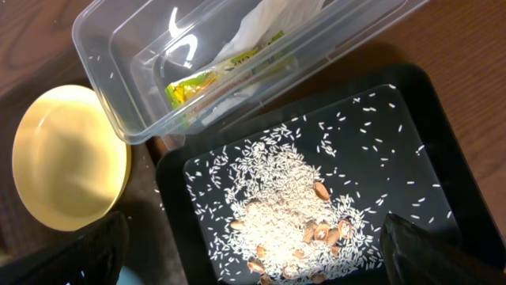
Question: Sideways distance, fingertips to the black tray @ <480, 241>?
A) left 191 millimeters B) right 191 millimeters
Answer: B)

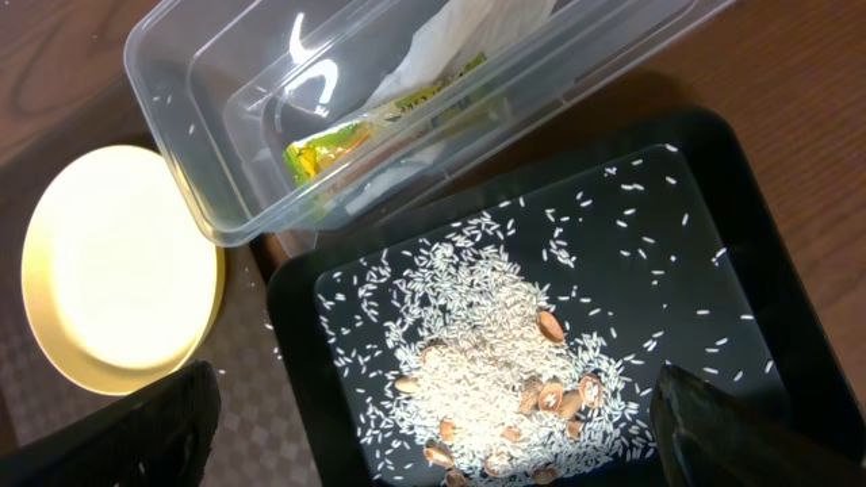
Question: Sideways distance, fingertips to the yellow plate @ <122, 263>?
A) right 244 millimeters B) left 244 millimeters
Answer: B)

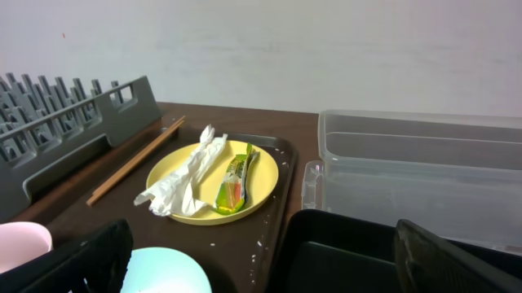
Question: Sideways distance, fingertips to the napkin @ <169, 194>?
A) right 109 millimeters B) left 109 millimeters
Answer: B)

